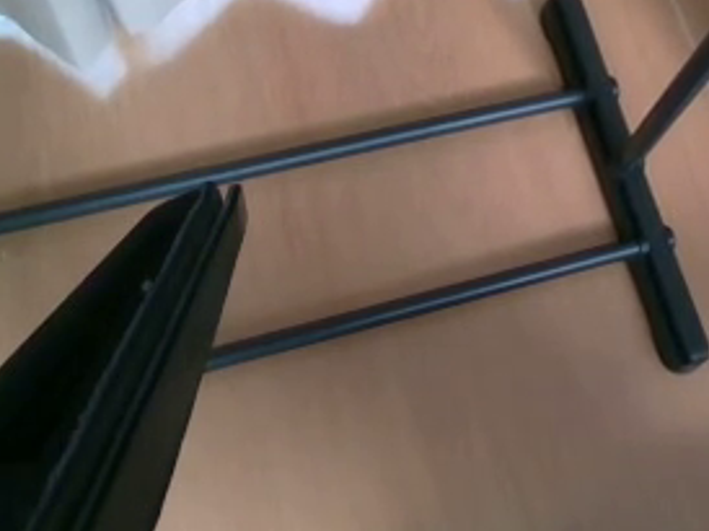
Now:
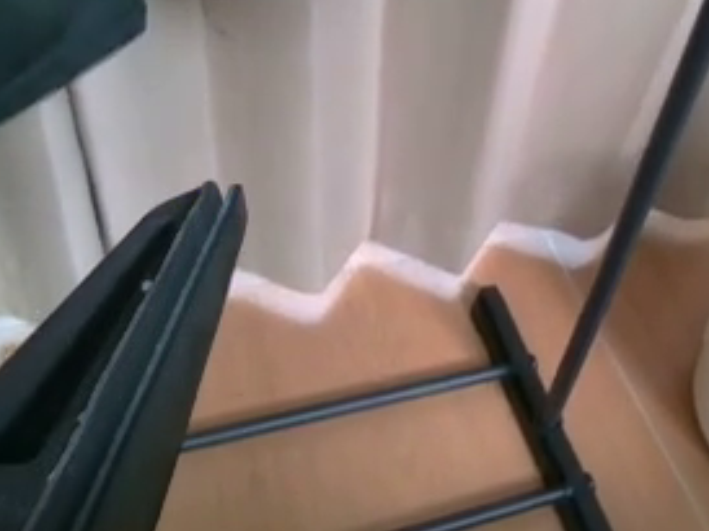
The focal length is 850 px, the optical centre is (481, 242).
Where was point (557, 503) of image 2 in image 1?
[630, 260]
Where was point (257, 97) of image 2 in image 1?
out of view
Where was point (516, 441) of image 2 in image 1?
[587, 182]
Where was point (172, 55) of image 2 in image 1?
out of view
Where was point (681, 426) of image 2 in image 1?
out of view
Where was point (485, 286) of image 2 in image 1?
out of view
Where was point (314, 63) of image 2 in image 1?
out of view
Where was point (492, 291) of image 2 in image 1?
out of view
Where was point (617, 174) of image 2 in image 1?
out of view
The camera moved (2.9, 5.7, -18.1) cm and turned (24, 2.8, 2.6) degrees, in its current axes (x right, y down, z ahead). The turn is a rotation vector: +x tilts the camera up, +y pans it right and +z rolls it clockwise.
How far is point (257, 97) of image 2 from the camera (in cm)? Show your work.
In image 1: out of view, so can't triangulate
Depth by eye ~ 82.2 cm
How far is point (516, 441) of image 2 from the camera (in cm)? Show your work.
In image 1: (587, 182)
Lens distortion: small
Without the rotation = (587, 182) rotated by (-24, -2.8, -2.6) degrees = (555, 546)
Disparity in y = 546 - 441 = 105 px
Pixels from centre = 546 - 242 = 304 px
Depth = (focal length * move down - pixels from centre * move ahead) / disparity = (850 * 5.7 - 304 * (-18.1)) / 105 = (4845 - (-5502.4)) / 105 = 10347.4 / 105 = 98.5 cm
